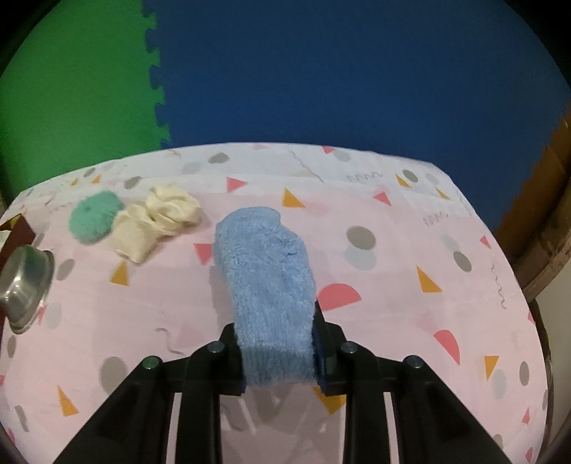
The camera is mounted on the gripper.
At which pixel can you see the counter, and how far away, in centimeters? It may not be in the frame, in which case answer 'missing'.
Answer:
<410, 285>, 17.4 cm
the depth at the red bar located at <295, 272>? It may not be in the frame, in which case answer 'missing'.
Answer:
missing
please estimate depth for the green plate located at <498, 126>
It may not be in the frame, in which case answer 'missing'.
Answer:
missing
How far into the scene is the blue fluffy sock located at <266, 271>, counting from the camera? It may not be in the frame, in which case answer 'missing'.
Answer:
Estimated at 9.5 cm.
